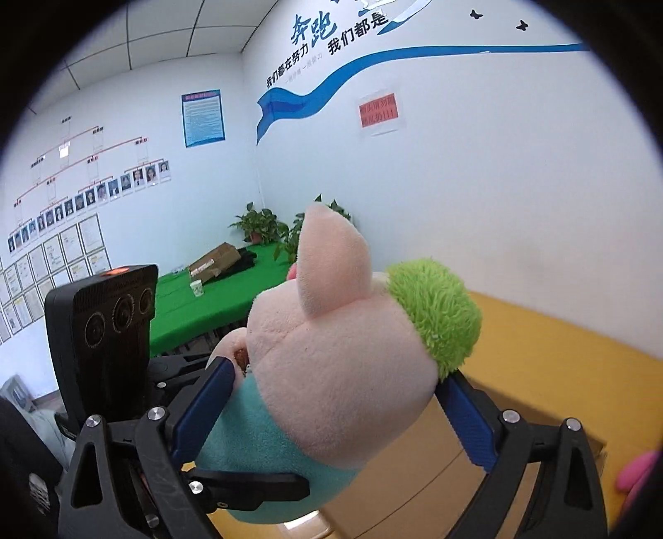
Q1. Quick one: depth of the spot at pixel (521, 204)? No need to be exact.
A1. ~633 millimetres.

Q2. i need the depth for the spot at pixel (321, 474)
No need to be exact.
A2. ~90 millimetres.

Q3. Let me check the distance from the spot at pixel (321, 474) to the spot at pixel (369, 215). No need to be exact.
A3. ~1263 millimetres.

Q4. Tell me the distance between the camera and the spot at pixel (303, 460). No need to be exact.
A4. ~87 millimetres.

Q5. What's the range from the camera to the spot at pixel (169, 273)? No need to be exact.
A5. ~1975 millimetres.

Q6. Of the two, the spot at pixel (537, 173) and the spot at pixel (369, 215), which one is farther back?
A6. The spot at pixel (369, 215).

